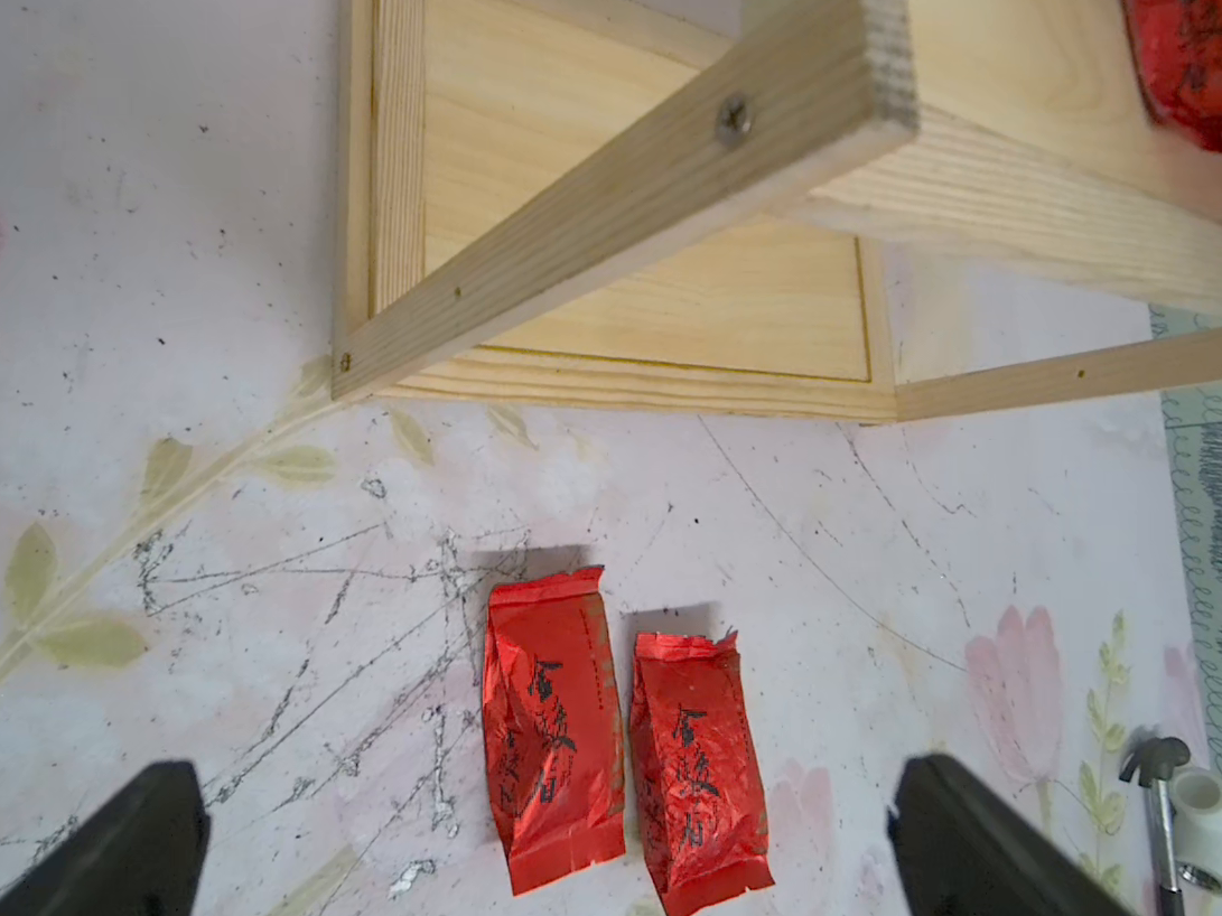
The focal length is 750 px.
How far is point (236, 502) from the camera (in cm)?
25.8
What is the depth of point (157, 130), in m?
0.262
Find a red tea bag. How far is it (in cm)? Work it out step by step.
Position in the image: (701, 787)
Edges: (638, 781), (757, 764)
Size in pixels = √((757 - 638)² + (781 - 764)²) = 120 px
Real size ≈ 5.0 cm
Depth = focal length × real size / size in pixels = 750 × 5.0 / 120 = 31.2 cm
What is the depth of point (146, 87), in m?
0.262
